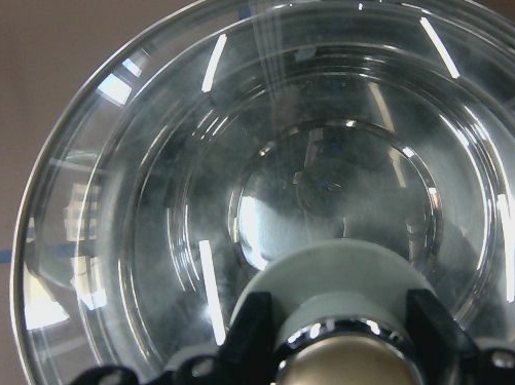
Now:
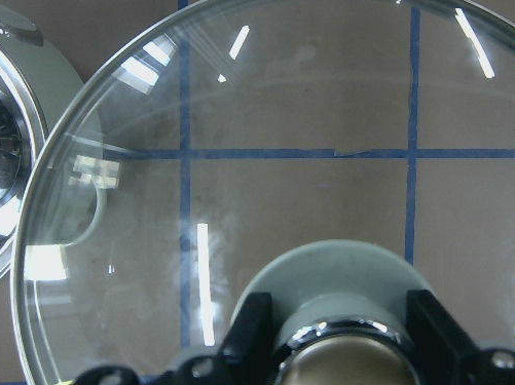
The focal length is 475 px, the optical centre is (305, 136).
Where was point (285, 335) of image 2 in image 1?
moved
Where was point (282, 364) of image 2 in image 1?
moved
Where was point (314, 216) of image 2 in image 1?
out of view
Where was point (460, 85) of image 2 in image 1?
out of view
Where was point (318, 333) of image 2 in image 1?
moved
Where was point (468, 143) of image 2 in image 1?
out of view
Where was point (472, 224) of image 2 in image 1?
out of view
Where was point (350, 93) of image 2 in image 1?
out of view
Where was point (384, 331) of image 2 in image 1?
moved
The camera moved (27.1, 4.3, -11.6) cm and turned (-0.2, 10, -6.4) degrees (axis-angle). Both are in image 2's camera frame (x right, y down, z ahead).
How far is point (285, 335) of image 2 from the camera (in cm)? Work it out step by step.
Match in image 1: it moved, so can't triangulate
Estimated depth ≈ 12.7 cm
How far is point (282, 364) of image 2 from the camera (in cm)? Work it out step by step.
Match in image 1: it moved, so can't triangulate
Estimated depth ≈ 12.0 cm
